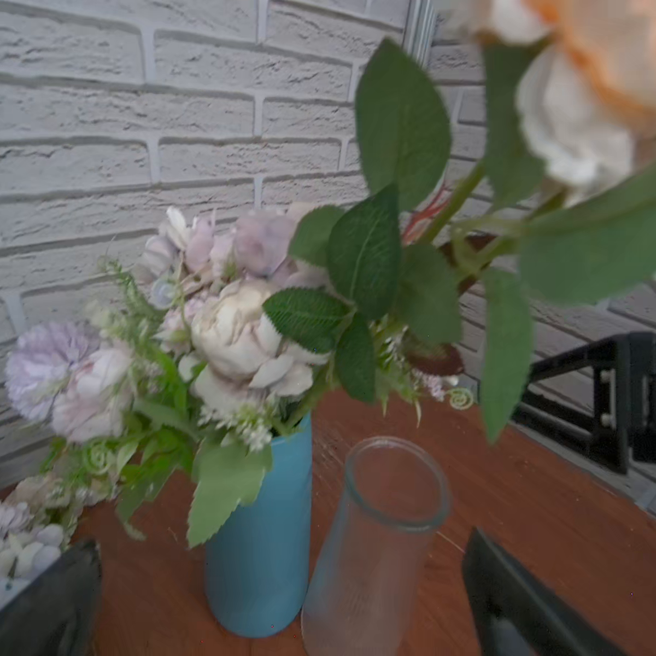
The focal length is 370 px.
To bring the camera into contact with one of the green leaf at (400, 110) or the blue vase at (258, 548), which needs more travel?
the blue vase
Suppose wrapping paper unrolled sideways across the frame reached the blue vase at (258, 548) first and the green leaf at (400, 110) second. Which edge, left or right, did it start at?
left
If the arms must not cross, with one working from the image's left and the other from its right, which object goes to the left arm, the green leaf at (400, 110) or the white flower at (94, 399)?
the white flower
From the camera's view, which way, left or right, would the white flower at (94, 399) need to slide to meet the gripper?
right
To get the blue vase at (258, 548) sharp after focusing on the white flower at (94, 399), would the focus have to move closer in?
no
